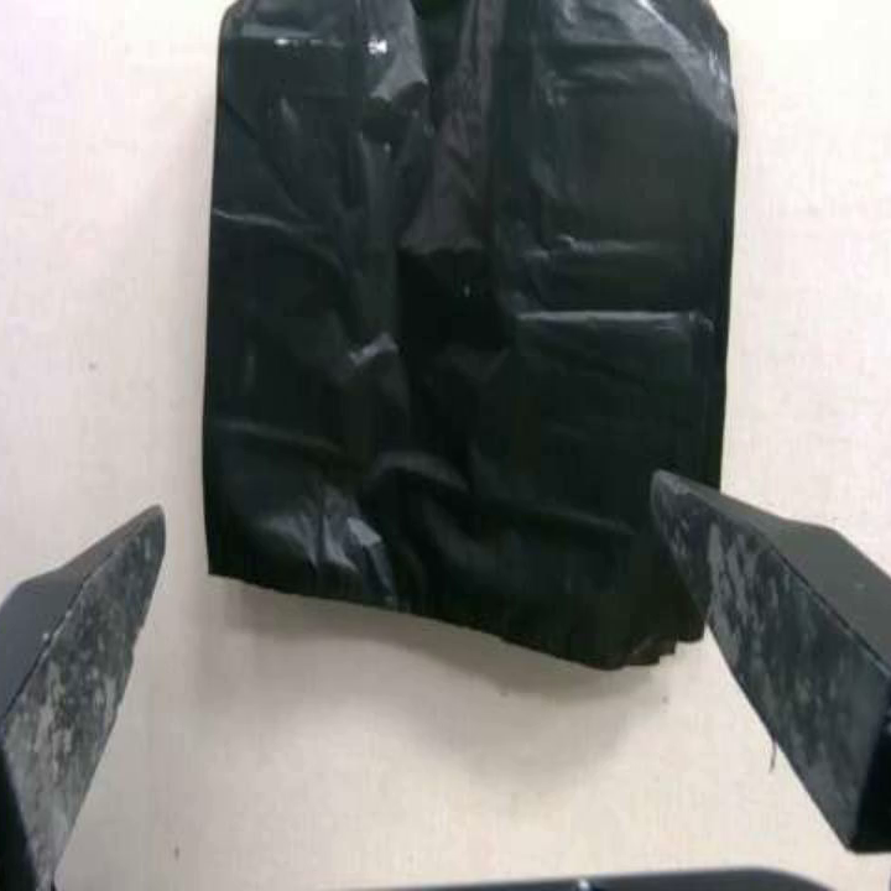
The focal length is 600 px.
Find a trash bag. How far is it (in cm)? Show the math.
Position in the image: (472, 218)
Endpoints: (208, 314), (726, 337)
Size in pixels = √((726 − 208)² + (337 − 314)²) = 519 px
Actual size ≈ 31.8 cm
Distance from the camera = focal length × actual size ÷ size in pixels = 600 × 31.8 ÷ 519 = 36.8 cm
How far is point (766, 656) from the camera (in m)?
0.094
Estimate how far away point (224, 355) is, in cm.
40.8
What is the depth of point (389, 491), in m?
0.410
